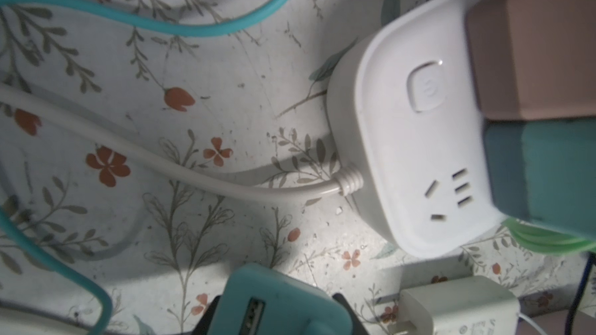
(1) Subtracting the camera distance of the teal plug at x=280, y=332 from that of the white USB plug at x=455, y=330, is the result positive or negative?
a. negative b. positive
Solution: b.
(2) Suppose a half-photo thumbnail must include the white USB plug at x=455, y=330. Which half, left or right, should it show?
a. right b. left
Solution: a.
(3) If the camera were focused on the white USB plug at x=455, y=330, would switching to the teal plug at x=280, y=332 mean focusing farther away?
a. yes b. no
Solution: b.
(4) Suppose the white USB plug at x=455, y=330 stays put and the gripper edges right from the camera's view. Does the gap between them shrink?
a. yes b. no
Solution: a.
